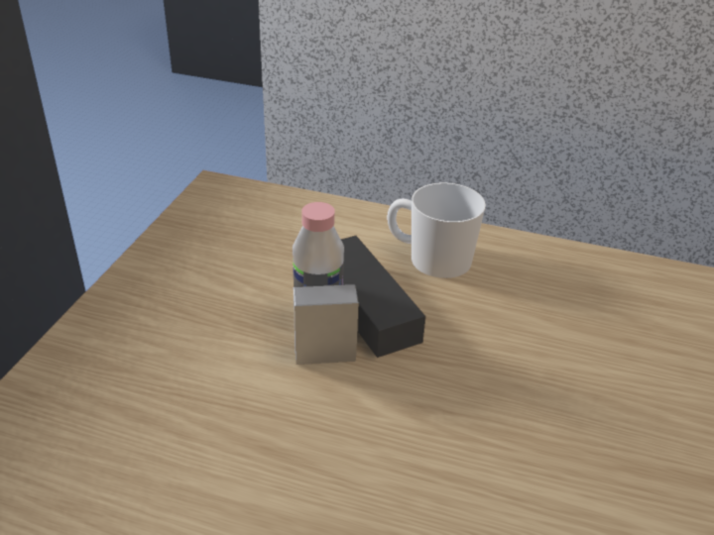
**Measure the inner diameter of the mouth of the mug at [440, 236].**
0.076m

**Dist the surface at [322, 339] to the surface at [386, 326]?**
0.061m

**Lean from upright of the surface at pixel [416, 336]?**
0 degrees

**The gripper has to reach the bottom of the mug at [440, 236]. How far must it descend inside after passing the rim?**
0.074m

